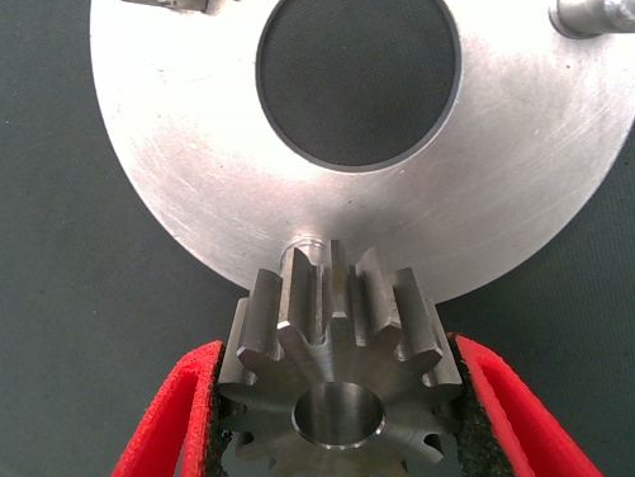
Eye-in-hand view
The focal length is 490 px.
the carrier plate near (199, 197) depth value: 132 mm
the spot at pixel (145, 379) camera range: 166 mm
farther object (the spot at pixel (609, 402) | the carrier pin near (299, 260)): The spot at pixel (609, 402)
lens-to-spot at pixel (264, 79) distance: 126 mm
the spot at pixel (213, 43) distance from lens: 118 mm
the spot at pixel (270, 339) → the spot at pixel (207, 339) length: 83 mm
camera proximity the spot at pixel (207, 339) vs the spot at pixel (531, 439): The spot at pixel (531, 439)
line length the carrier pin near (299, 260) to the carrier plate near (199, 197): 51 mm
